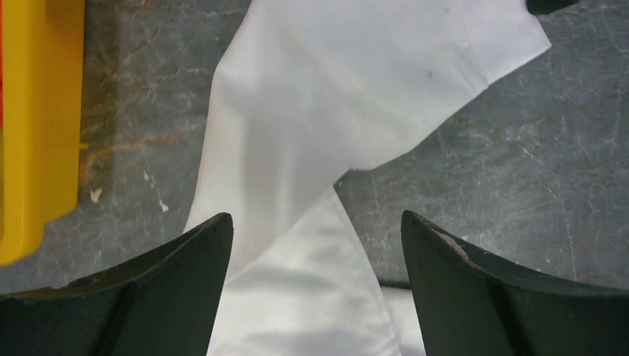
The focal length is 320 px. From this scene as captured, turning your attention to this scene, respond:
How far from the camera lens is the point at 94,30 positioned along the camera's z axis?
8.17 inches

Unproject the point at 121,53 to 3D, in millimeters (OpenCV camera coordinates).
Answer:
(-132, -84, 211)

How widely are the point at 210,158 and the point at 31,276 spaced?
0.16m

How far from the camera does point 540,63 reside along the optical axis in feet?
0.75

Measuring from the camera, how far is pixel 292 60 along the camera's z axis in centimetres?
21.8

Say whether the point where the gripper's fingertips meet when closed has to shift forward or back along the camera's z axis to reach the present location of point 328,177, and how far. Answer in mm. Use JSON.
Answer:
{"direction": "forward", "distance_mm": 82}

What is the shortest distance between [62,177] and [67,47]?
0.259 ft

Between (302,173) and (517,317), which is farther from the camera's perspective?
(302,173)

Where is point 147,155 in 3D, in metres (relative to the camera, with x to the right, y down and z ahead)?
(-0.120, -0.017, 0.222)

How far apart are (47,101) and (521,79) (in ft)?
0.98

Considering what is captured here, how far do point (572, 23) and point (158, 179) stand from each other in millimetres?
313

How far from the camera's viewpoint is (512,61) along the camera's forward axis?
22.0 centimetres

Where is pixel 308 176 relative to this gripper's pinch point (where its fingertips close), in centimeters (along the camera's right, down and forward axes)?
(-0.6, -2.1, 8.1)

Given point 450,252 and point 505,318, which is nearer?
point 505,318

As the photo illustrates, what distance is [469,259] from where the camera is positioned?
8.8cm

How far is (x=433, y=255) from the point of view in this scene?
0.10 m

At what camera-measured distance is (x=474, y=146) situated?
0.767 ft

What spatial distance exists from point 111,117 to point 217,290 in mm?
162

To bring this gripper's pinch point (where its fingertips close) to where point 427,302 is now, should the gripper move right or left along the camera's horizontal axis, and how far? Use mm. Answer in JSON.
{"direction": "right", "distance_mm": 40}

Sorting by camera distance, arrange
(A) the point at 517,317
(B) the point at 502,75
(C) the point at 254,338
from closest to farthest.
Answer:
(A) the point at 517,317
(B) the point at 502,75
(C) the point at 254,338

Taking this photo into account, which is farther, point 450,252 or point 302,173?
point 302,173

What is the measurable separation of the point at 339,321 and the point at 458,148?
15.3 centimetres

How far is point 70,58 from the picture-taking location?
0.19m

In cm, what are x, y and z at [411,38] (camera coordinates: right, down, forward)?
(6.3, -9.6, 21.9)

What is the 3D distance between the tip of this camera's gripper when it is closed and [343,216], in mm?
89

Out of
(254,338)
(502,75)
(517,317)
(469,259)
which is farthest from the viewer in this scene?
(254,338)

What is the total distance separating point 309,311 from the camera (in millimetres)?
232
